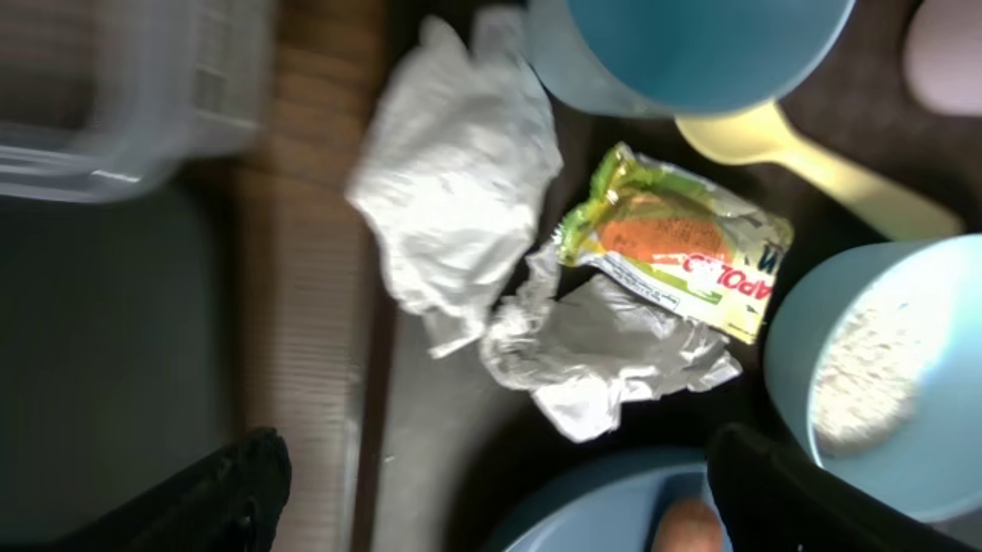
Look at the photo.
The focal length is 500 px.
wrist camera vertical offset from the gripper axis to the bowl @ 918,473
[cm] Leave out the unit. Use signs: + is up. -10.4
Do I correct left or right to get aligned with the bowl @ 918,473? right
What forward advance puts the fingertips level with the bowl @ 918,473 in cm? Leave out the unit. 9.0
